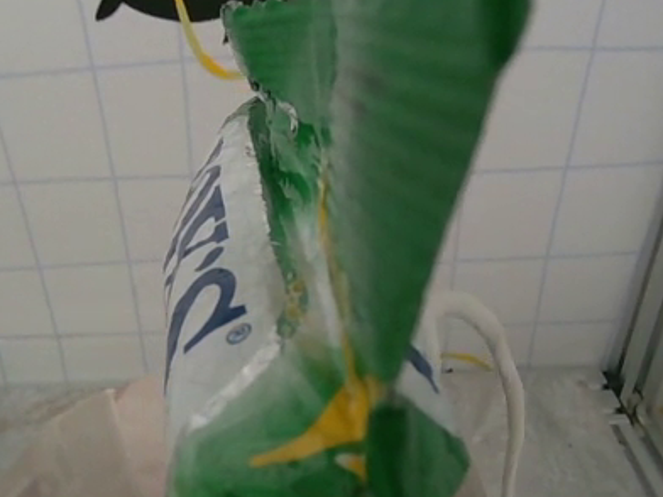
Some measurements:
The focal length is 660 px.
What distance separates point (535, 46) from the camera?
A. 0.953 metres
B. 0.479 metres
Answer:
B.
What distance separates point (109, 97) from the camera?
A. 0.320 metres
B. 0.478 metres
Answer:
B.
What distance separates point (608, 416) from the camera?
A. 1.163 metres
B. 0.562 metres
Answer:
B.
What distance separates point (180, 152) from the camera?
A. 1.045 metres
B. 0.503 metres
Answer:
B.
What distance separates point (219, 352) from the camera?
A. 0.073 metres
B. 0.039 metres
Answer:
A.
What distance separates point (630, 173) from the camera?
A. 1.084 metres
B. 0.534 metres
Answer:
B.
